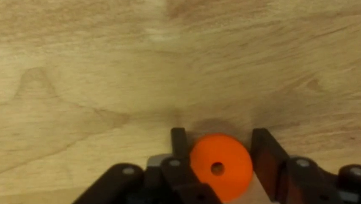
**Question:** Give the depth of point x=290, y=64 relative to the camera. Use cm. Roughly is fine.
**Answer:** 18 centimetres

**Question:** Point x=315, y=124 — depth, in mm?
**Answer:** 177 millimetres

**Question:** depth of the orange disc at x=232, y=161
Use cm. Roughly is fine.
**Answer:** 17 centimetres

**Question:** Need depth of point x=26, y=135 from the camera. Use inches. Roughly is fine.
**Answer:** 7 inches

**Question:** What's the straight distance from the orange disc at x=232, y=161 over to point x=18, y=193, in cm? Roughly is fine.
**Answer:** 13 centimetres

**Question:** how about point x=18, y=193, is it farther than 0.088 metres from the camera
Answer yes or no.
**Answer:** yes

